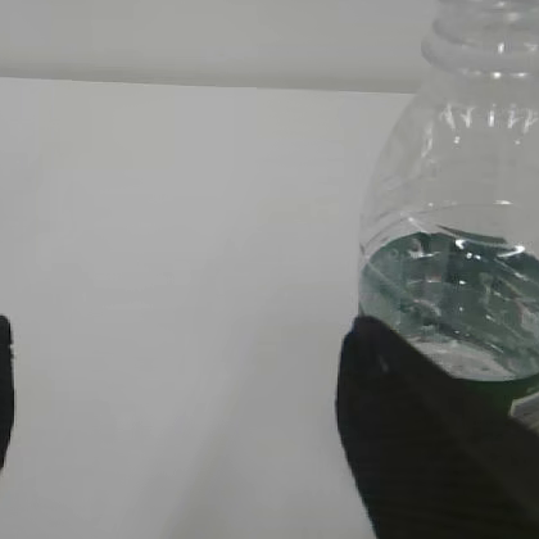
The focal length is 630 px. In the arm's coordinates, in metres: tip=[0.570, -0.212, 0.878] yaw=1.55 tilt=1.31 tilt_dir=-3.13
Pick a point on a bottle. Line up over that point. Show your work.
Bottle: at (472, 221)
Where the gripper would land: below the picture
Offset right in the picture ≈ 0.076 m
Offset up in the picture ≈ 0.042 m
Picture right, in the arm's axes = (cos(yaw), sin(yaw)) = (cos(1.55), sin(1.55)) = (0.021, 1.000)
Picture up, in the arm's axes = (-sin(yaw), cos(yaw)) = (-1.000, 0.021)
Move = offset right × picture right + offset up × picture up = 0.076 × (0.021, 1.000) + 0.042 × (-1.000, 0.021) = (-0.040, 0.077) m
New position = tip + move = (0.570, -0.212) + (-0.040, 0.077) = (0.530, -0.135) m
Length of the move = √((-0.040)² + 0.077²) = 0.087 m
Already lined up (within 0.02 m)? 0.087 ≥ 0.02, so no
